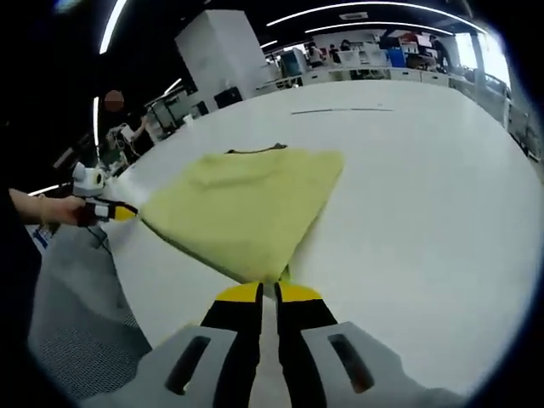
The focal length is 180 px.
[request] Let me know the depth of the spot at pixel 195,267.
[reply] Approximately 17.7 centimeters
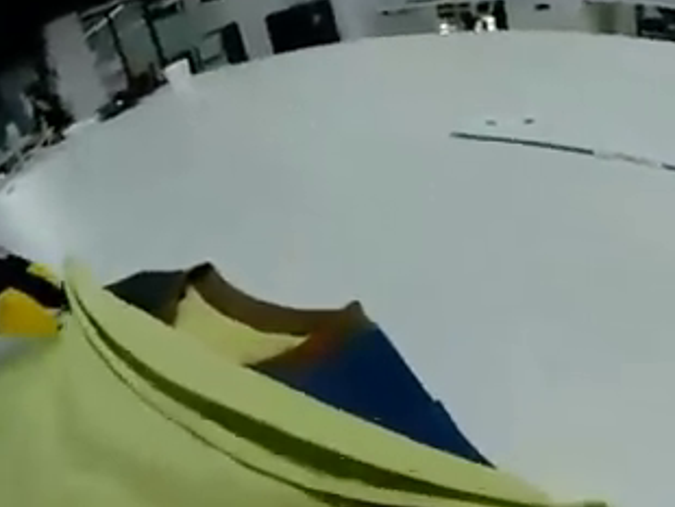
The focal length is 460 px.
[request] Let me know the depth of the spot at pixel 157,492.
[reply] Approximately 14.6 centimeters
